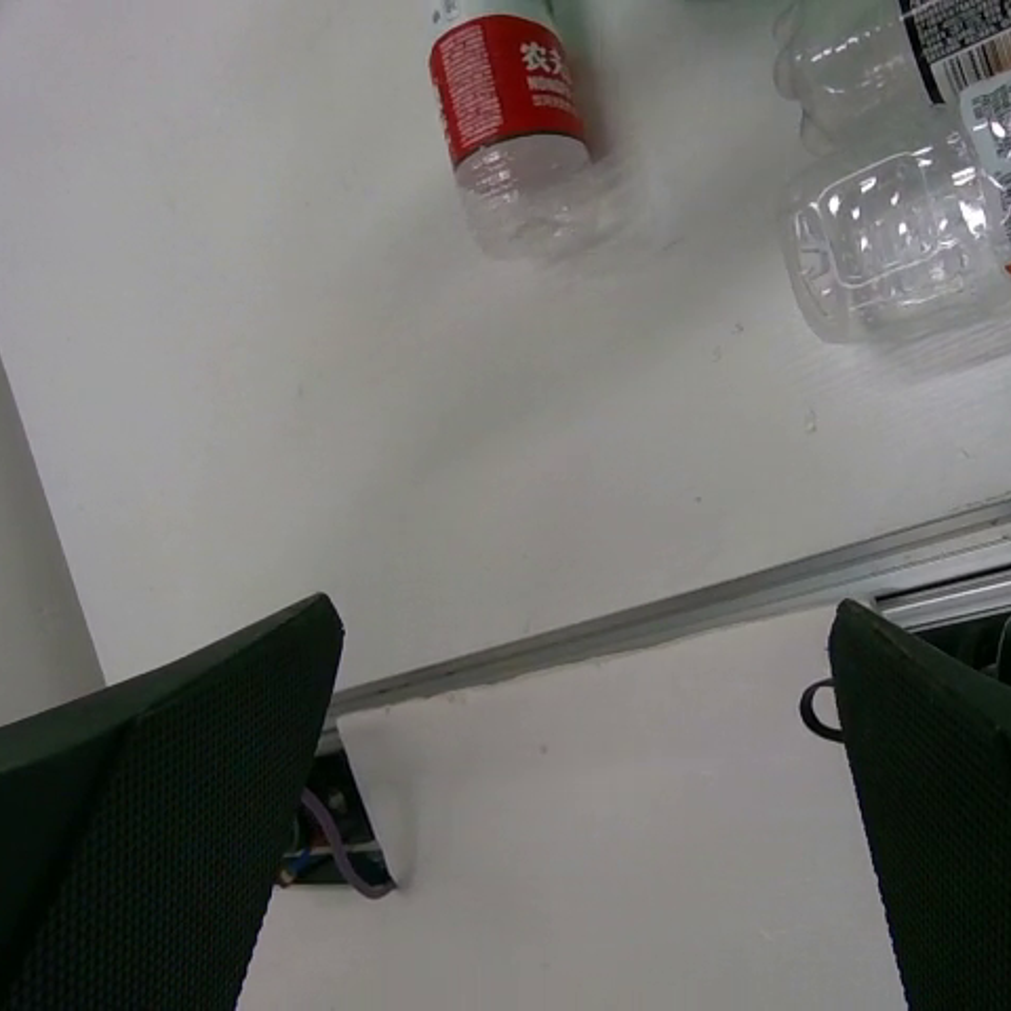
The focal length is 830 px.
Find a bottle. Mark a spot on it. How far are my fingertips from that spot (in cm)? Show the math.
Where the fingertips would meet: at (582, 610), depth ≈ 14.9 cm
Bottle: at (498, 53), depth ≈ 33.8 cm
Forward = object depth − fingertip depth = 33.8 − 14.9 = 18.9 cm
Right of the fingertips ≈ -4.3 cm
Down from the fingertips ≈ -20.9 cm
Total distance = √(forward² + right² + down²) = √(18.9² + (-4.3)² + (-20.9)²) = 28.5 cm
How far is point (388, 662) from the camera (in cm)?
55.4
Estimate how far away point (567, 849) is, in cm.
48.2
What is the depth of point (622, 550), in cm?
42.5
